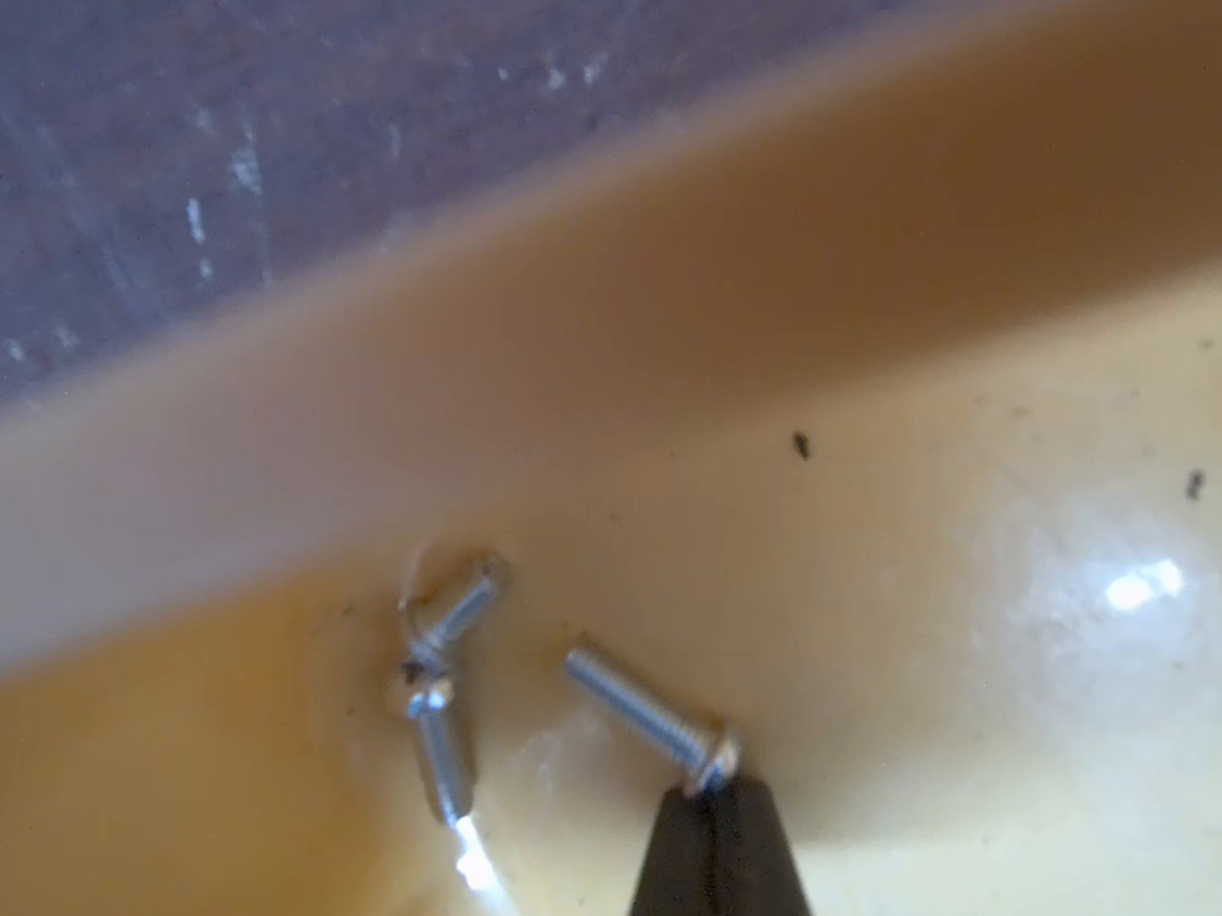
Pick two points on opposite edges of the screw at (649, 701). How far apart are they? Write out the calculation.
Real size ≈ 2.4 cm
Endpoints: (588, 641), (730, 780)
Apparent size = √((730 - 588)² + (780 - 641)²) = 199 px
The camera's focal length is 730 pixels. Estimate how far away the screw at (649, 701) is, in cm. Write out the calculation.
Depth = focal length · real size / apparent size = 730 · 2.4 / 199 = 8.8 cm
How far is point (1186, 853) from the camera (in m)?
0.088
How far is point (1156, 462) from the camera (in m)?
0.077
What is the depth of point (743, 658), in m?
0.090
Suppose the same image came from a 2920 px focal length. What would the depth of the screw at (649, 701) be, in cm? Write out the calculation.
Depth = focal length · real size / apparent size = 2920 · 2.4 / 199 = 35.2 cm
